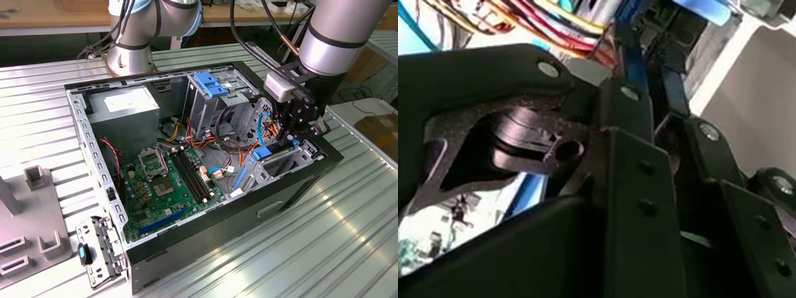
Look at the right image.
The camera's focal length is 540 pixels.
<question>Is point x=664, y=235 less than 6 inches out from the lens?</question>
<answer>yep</answer>
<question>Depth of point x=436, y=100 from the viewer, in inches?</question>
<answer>It's about 3.4 inches away.</answer>
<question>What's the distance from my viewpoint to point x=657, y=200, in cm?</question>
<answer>It's 8.8 centimetres away.</answer>
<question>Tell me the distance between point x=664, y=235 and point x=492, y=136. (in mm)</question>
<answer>Around 45 millimetres.</answer>
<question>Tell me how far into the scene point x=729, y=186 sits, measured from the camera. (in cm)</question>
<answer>Roughly 10.2 centimetres.</answer>
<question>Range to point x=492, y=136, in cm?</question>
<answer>Around 10.9 centimetres.</answer>
